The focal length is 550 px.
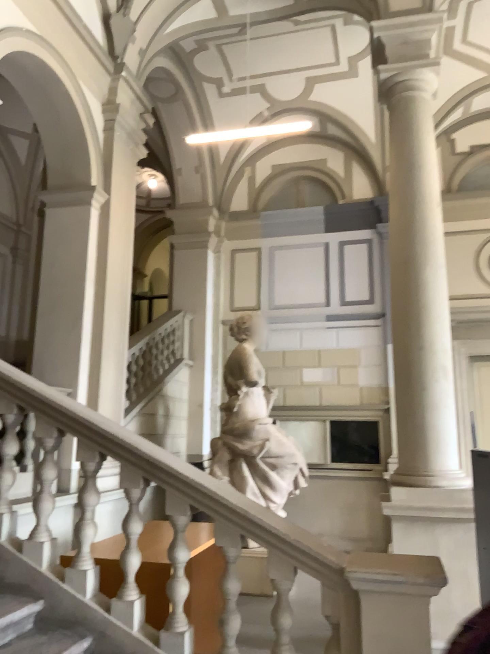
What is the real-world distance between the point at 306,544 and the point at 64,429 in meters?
1.43

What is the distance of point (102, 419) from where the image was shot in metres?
2.98

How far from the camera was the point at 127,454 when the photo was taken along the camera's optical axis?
289cm

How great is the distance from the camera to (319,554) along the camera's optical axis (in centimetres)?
256

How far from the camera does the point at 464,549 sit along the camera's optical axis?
297 centimetres

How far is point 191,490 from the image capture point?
2785 mm

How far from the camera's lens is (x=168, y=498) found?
2.97 metres

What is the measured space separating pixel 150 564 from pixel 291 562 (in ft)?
2.56

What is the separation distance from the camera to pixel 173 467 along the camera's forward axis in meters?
2.82

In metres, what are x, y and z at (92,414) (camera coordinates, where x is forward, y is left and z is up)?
(2.99, 0.83, -0.51)

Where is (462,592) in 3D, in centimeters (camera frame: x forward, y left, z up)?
(288, -114, -143)

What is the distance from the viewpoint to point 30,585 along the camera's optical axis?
288 cm

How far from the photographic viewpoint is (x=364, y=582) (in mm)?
2451

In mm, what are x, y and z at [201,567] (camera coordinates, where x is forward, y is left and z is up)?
(2727, 210, -1226)
